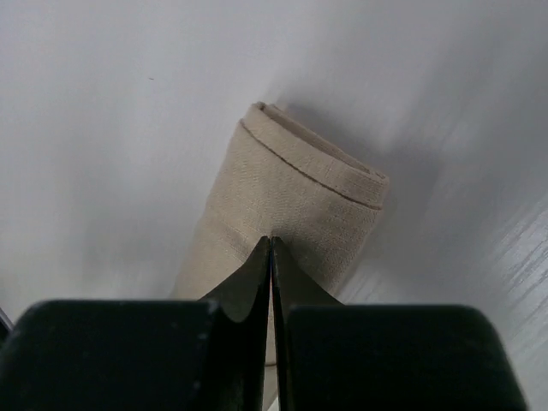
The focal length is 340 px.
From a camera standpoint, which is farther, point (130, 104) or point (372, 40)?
point (130, 104)

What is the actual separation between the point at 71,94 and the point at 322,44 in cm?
20.5

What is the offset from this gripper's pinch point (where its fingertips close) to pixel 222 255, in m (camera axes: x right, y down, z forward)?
(-0.024, 0.007, 0.019)

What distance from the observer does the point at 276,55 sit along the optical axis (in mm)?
163

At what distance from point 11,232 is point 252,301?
0.388m

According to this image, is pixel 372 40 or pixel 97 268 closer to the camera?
pixel 372 40

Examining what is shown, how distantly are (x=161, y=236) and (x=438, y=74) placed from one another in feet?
0.619

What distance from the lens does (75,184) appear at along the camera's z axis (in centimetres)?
27.3

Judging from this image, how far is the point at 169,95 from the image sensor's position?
0.665 feet

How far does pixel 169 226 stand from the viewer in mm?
224

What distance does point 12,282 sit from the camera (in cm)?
37.7

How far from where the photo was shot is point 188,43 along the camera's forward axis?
18.8 cm

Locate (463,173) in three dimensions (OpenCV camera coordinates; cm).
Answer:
(7.5, -1.3, 13.2)

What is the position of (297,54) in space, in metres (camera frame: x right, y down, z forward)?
(0.010, -0.071, 0.157)

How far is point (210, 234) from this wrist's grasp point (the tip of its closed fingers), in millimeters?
39

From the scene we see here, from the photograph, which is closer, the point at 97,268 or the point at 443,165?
the point at 443,165

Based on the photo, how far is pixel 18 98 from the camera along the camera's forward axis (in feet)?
0.965

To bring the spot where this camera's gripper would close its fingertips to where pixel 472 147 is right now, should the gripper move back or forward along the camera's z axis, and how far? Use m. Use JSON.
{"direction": "back", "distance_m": 0.020}

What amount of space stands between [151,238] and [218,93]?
114 mm

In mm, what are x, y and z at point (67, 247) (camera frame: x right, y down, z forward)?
(-187, 38, 299)

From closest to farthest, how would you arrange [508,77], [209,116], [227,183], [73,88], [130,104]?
[508,77], [227,183], [209,116], [130,104], [73,88]

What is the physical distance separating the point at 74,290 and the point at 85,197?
0.325ft

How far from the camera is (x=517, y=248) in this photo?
12.8 cm

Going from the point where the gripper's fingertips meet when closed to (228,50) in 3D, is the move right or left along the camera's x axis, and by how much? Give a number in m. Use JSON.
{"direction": "left", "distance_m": 0.022}

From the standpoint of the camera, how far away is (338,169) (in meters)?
0.127

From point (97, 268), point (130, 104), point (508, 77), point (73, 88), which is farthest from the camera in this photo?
point (97, 268)

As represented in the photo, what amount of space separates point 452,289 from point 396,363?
13.2 cm
